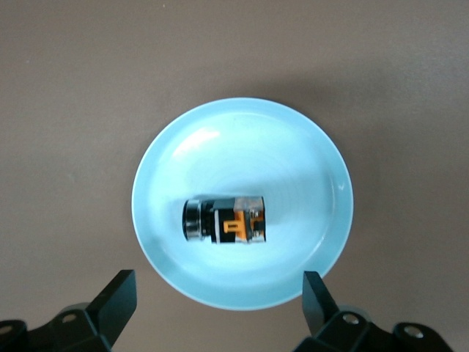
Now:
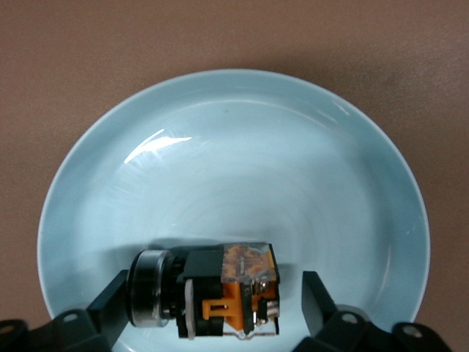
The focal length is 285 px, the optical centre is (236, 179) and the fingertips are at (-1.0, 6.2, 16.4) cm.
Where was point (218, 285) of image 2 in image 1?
[232, 213]
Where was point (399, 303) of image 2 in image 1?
[338, 230]
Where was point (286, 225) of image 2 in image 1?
[272, 185]
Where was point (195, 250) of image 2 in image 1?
[218, 200]
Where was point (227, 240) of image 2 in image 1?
[237, 195]
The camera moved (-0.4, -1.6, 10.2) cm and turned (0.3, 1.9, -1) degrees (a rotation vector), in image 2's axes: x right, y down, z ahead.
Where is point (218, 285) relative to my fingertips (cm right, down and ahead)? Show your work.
Same point in image 1: (232, 213)
Lens distortion: small
Corrected for the turn = (232, 213) rotated by (-0.3, -1.9, 1) degrees = (222, 214)
Parallax in y = 214 - 285 = -71 px
Pixels from centre = 214 - 179 = 35 px
Depth = (focal length · move down - pixels from centre · move ahead) / parallax = (285 · (-1.6) - 35 · 10.2) / (-71) = (-456 - 357) / (-71) = -813 / (-71) = 11.5 cm
Right of the camera = (x - centre x) · depth / focal length = (218 - 236) · 11.5 / 285 = -0.7 cm
Down from the camera = (y - centre y) · depth / focal length = (285 - 179) · 11.5 / 285 = 4.3 cm
From the fingertips = (right, down, depth) - fingertips = (-0.7, 4.3, 11.5) - (-1.0, 6.2, 16.4) = (0.3, -1.9, -4.9) cm
Between the fingers? no
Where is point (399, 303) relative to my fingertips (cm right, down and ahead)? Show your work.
Same point in image 1: (338, 230)
Lens distortion: small
Corrected for the turn = (338, 230) rotated by (-0.3, -1.9, 1) degrees = (327, 233)
Parallax in x = 327 - 399 = -72 px
Pixels from centre = 327 - 236 = 91 px
Depth = (focal length · move right - pixels from centre · move ahead) / parallax = (285 · (-0.4) - 91 · 10.2) / (-72) = (-114 - 928.2) / (-72) = -1042.2 / (-72) = 14.5 cm
Right of the camera = (x - centre x) · depth / focal length = (399 - 236) · 14.5 / 285 = 8.3 cm
Down from the camera = (y - centre y) · depth / focal length = (303 - 179) · 14.5 / 285 = 6.3 cm
From the fingertips = (right, down, depth) - fingertips = (8.3, 6.3, 14.5) - (-1.0, 6.2, 16.4) = (9.3, 0.1, -1.9) cm
Between the fingers? no
